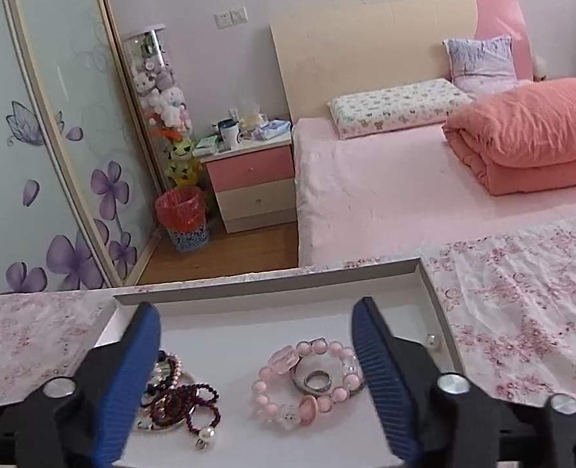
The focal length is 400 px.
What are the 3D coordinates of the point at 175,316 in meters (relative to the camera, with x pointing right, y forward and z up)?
(-0.118, 0.411, -0.090)

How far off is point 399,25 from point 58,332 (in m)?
2.125

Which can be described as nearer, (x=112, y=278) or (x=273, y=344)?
(x=273, y=344)

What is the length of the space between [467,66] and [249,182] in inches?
52.12

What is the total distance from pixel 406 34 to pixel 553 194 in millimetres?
1328

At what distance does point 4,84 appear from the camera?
1130mm

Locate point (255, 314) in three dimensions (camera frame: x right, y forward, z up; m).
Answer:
(-0.032, 0.395, -0.081)

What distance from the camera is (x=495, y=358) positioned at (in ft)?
0.928

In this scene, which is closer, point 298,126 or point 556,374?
point 556,374

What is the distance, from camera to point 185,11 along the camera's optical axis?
1933mm

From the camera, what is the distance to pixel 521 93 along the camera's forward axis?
112.6 centimetres

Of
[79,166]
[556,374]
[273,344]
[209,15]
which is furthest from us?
[209,15]

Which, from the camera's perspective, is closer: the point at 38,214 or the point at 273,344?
the point at 273,344

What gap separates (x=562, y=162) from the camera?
38.05 inches

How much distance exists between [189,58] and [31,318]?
77.47 inches

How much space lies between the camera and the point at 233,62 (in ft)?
6.827

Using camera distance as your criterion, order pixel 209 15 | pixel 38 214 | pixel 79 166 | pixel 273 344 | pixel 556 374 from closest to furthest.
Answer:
pixel 556 374 < pixel 273 344 < pixel 38 214 < pixel 79 166 < pixel 209 15

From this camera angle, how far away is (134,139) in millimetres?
2152

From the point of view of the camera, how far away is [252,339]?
367 mm

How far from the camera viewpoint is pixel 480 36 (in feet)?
6.151

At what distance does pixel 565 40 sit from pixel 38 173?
3019 mm

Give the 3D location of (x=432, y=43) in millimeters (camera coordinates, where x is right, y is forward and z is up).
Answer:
(810, 1926, 1021)

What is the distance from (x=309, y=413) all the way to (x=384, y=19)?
2124 mm
